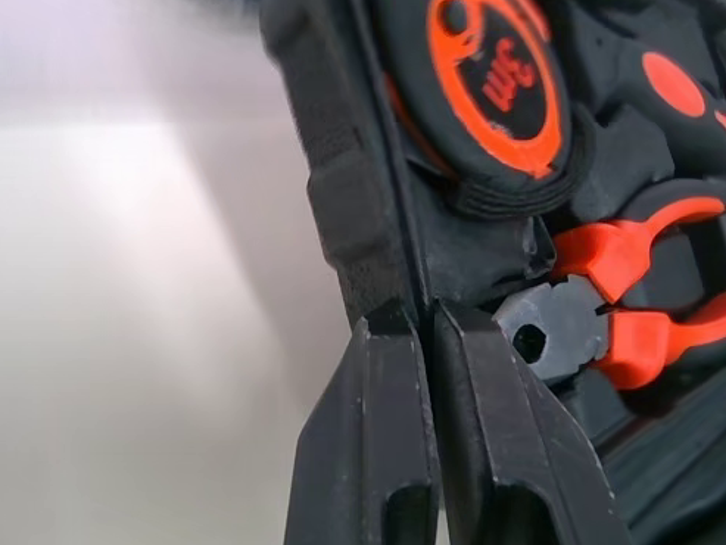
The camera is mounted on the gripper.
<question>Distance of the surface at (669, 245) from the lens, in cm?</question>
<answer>15.5 cm from the camera.</answer>
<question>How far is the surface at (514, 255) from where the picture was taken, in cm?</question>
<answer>Its depth is about 12.3 cm.</answer>
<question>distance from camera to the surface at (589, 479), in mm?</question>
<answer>It's roughly 61 mm from the lens.</answer>
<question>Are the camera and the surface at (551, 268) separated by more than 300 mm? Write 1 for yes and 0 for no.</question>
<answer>0</answer>
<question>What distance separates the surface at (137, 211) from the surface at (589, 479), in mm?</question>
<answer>Somewhere around 137 mm.</answer>
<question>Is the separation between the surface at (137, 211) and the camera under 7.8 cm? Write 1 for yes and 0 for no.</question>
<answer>0</answer>
